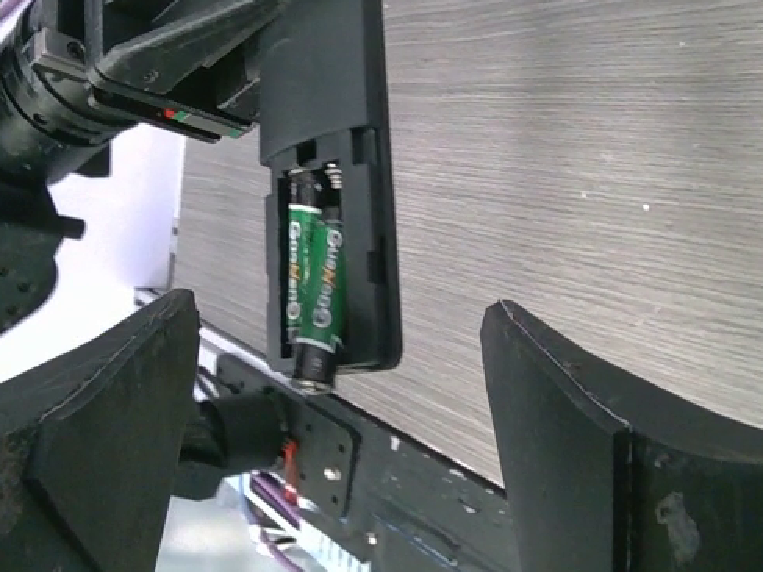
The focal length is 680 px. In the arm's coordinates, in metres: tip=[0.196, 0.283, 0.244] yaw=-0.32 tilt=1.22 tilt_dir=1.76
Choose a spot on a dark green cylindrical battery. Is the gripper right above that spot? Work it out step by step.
Dark green cylindrical battery: pixel (318, 341)
Going straight down, the gripper lands at: (340, 314)
Offset right in the picture ≈ -0.004 m
Offset up in the picture ≈ -0.007 m
Picture right, in the arm's axes = (cos(yaw), sin(yaw)) = (cos(-0.32), sin(-0.32)) = (0.949, -0.315)
Picture up, in the arm's axes = (-sin(yaw), cos(yaw)) = (0.315, 0.949)
Move = offset right × picture right + offset up × picture up = -0.004 × (0.949, -0.315) + (-0.007) × (0.315, 0.949) = (-0.006, -0.005) m
New position = tip + move = (0.196, 0.283) + (-0.006, -0.005) = (0.190, 0.278) m
Length of the move = √((-0.006)² + (-0.005)²) = 0.008 m
Lined up (within 0.02 m)? 0.008 < 0.02, so yes
